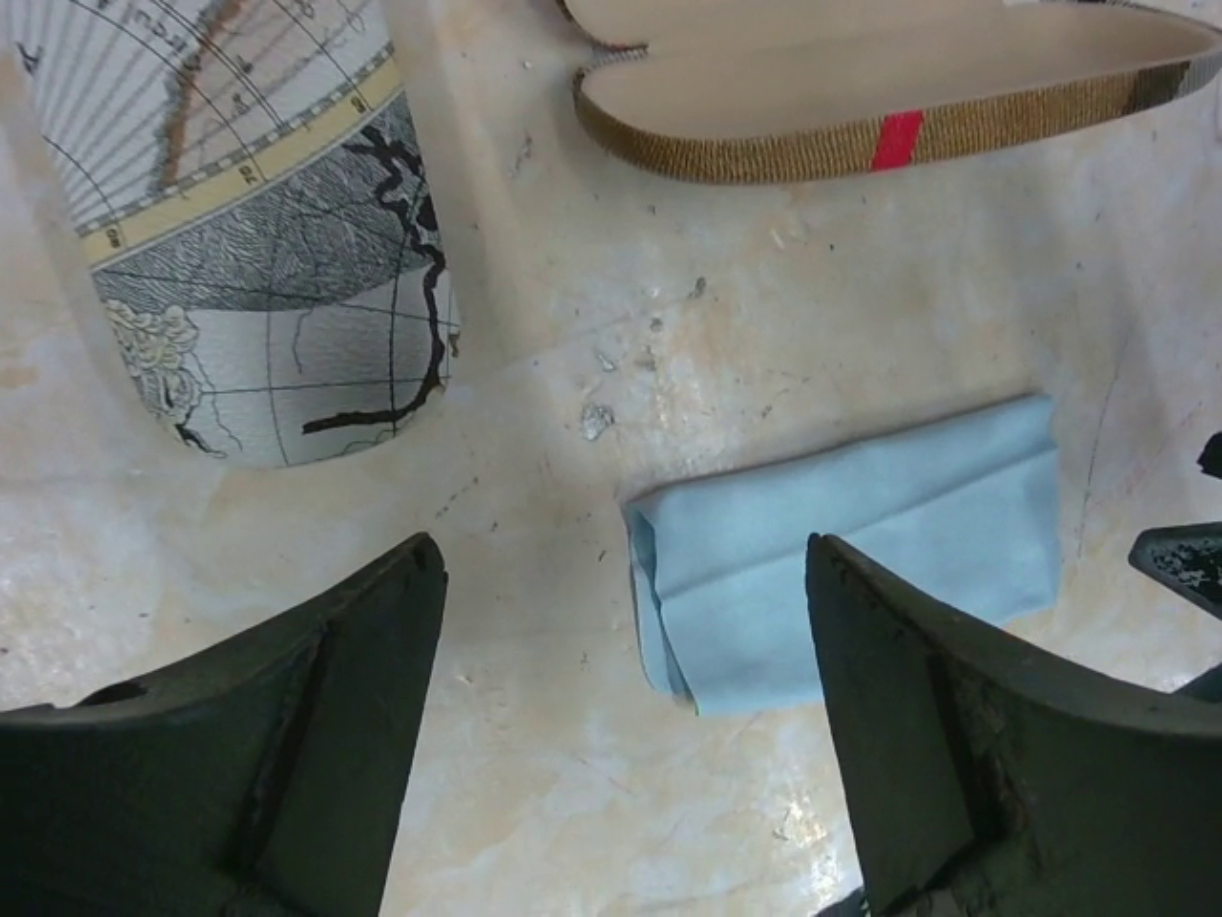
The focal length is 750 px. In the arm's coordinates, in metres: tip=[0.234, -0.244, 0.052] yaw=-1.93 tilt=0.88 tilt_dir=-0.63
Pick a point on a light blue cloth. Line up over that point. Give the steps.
Light blue cloth: at (948, 501)
Going straight down, the gripper lands at: (578, 530)
Gap right in the picture ~ 0.113 m
Gap up in the picture ~ 0.004 m
Picture right, in the arm's axes = (cos(yaw), sin(yaw)) = (cos(-1.93), sin(-1.93)) = (-0.352, -0.936)
Picture up, in the arm's axes = (-sin(yaw), cos(yaw)) = (0.936, -0.352)
Move = gap right * picture right + gap up * picture up = 0.113 * (-0.352, -0.936) + 0.004 * (0.936, -0.352) = (-0.036, -0.107) m
Goal = tip + move = (0.234, -0.244) + (-0.036, -0.107) = (0.198, -0.351) m
Length of the move = sqrt((-0.036)**2 + (-0.107)**2) = 0.113 m
Lined up already (within 0.02 m)? 0.113 >= 0.02, so no
